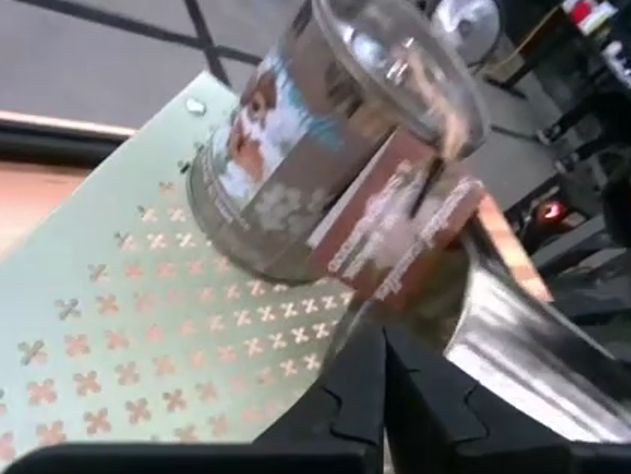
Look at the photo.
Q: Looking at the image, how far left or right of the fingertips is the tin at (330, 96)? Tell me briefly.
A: Probably 1.3 cm left.
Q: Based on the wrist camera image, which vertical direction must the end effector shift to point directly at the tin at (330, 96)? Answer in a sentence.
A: It's up.
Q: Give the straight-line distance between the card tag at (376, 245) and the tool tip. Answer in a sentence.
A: That's about 6.3 cm.
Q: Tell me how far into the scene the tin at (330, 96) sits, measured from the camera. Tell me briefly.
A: Estimated at 15.2 cm.
